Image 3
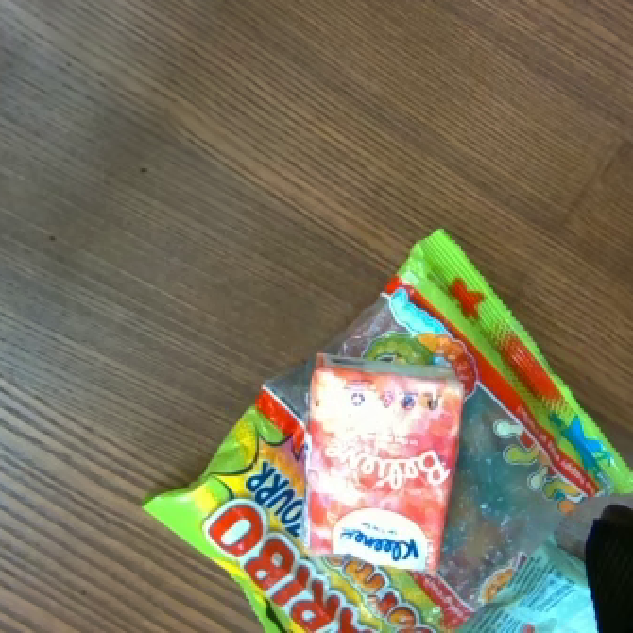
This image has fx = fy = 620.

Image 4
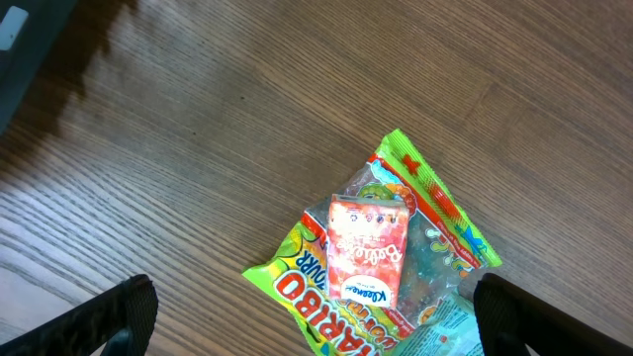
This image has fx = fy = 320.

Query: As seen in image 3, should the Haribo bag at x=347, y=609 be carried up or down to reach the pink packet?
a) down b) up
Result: b) up
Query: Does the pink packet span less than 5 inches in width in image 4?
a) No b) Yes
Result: b) Yes
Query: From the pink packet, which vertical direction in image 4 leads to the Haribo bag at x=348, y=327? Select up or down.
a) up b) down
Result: b) down
